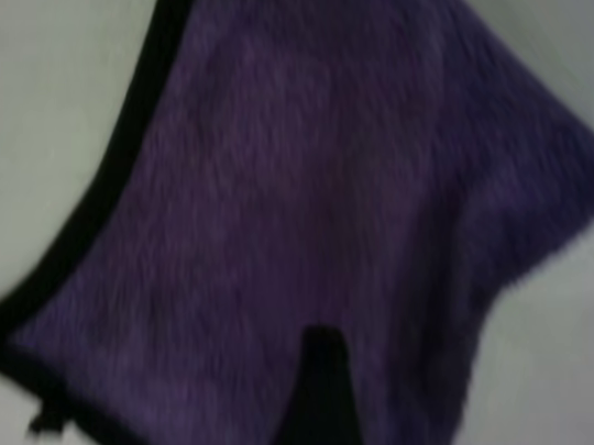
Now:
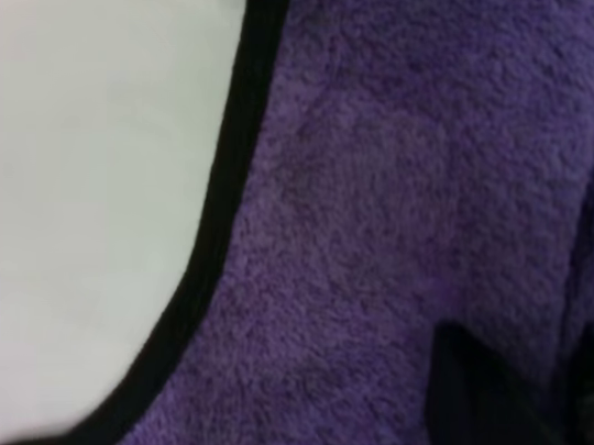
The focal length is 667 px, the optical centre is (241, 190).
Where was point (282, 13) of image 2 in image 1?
moved
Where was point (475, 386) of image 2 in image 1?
on the gripper
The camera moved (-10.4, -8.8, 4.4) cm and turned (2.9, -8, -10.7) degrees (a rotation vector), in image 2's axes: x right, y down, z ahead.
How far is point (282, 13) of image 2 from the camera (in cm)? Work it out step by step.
Match in image 1: it moved, so can't triangulate
Depth by eye ~ 11.9 cm
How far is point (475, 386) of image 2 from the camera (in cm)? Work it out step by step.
Match in image 1: it moves with the camera, so can't triangulate
Depth by eye ~ 10.0 cm
